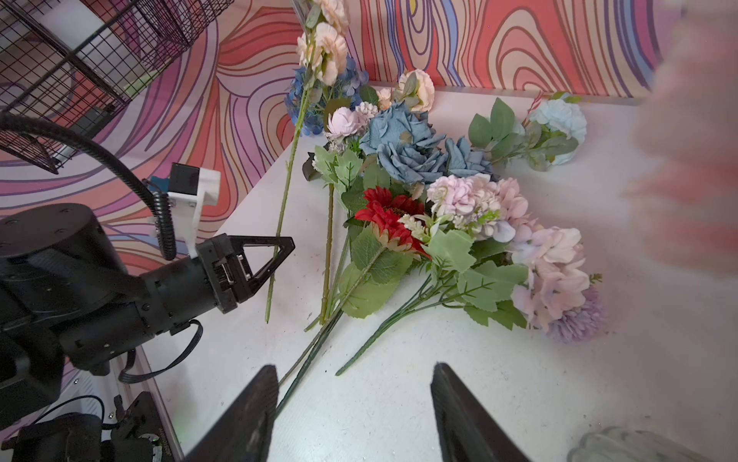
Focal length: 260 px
[request] So how far away from us is point <633, 288> in this picture (millimetres)? Roughly is fine.
[reply] 258
[request] So how far away from us is point <174, 199> in this picture (millimetres)? Roughly is fine.
[reply] 251
[request] So how far away from us is point <165, 93> in this picture (millimetres)? Roughly is fine.
[reply] 485
[request] So how far away from us is point <339, 420> in this picture (millimetres)? Roughly is fine.
[reply] 299
[request] So how far away from us is point <429, 178> in this picture (millimetres)? Roughly is fine.
[reply] 280
